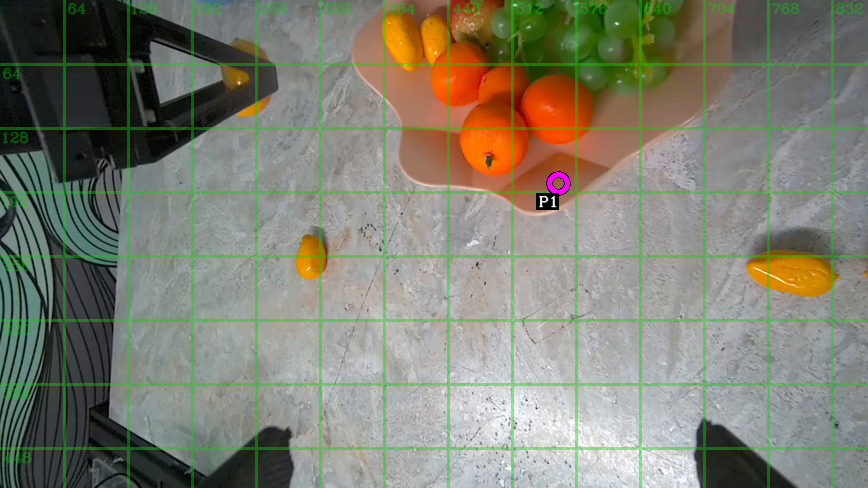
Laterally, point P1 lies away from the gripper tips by 4 centimetres right.
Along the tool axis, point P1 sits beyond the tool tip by 16 centimetres.
